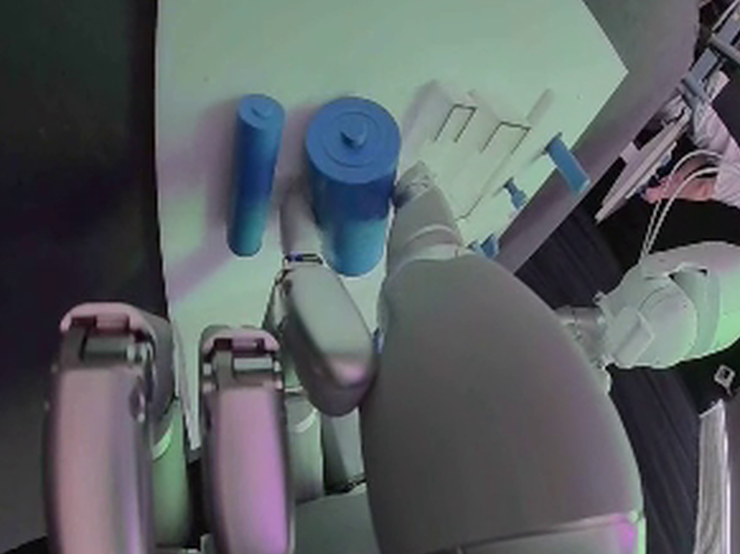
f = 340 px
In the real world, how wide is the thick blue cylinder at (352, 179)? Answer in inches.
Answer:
about 1.1 inches
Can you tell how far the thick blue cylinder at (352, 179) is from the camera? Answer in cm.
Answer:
about 10.8 centimetres
